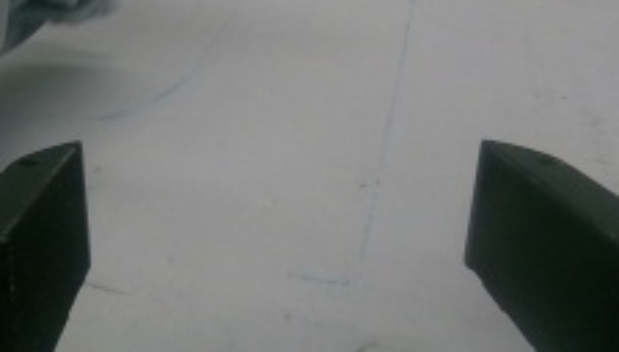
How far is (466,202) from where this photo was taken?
15.3cm

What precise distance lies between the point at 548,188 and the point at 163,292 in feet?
0.28

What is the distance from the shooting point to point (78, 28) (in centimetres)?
24.8

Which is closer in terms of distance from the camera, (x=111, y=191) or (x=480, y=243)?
(x=480, y=243)

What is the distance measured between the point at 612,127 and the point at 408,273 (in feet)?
0.25

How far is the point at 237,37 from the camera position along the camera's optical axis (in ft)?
0.75

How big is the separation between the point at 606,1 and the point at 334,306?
0.17 meters

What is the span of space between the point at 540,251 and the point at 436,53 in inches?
5.25

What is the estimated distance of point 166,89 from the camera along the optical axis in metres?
0.20

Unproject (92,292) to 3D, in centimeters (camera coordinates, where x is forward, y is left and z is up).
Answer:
(13.4, 5.0, -2.7)

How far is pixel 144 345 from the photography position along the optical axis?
0.405 ft

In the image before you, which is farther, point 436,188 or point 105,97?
point 105,97

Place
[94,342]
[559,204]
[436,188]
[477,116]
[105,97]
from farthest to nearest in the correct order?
[105,97], [477,116], [436,188], [94,342], [559,204]

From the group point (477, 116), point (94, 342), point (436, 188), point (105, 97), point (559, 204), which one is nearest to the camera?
point (559, 204)

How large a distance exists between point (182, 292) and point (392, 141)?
2.88 inches

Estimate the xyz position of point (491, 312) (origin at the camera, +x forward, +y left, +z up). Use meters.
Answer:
(0.127, -0.036, -0.027)

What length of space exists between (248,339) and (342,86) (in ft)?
0.32

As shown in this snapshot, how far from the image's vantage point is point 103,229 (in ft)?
0.49

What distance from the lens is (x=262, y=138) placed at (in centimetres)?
17.6

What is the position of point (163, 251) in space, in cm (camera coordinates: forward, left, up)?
(14.4, 3.6, -1.8)

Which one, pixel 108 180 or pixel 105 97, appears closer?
pixel 108 180

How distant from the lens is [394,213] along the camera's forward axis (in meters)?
0.15

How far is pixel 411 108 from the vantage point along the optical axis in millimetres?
184
